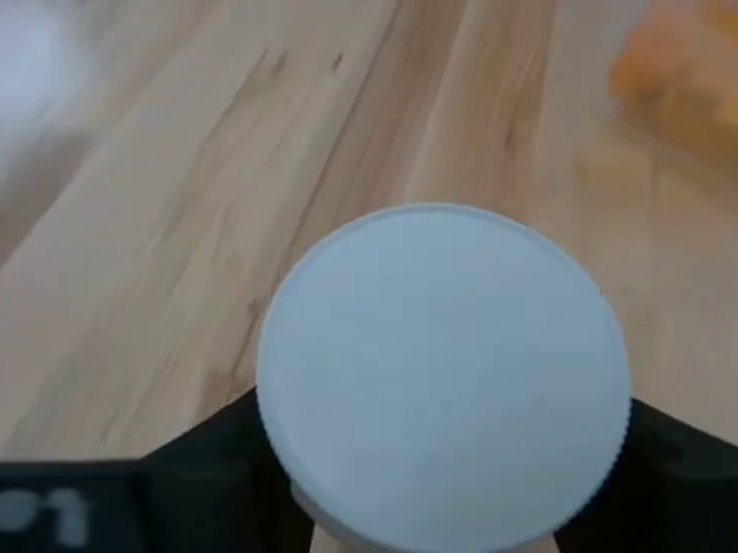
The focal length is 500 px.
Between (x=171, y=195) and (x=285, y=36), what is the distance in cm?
11.2

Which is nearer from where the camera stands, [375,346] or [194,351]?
[375,346]

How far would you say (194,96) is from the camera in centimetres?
23.0

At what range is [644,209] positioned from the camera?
0.18 metres

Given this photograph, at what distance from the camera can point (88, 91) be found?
0.780ft

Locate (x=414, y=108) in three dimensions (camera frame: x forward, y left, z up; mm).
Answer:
(216, -20, 73)

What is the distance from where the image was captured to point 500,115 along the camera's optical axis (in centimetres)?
20.9

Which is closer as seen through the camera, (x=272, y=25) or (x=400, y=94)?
(x=400, y=94)

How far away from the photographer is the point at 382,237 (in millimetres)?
71

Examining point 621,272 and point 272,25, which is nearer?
point 621,272

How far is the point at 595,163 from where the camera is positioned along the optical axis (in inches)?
7.50

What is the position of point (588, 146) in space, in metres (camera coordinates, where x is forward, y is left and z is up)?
(0.196, -0.087, 0.052)

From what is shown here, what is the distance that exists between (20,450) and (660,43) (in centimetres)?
25.2

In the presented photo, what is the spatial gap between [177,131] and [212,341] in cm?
10.7

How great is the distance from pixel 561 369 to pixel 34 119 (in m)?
0.26

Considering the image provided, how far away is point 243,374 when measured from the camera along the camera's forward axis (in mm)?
153

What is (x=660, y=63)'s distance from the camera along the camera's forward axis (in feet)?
0.59

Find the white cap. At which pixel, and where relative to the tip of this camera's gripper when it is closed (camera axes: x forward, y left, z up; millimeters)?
[443, 361], offset (-47, 4, 10)
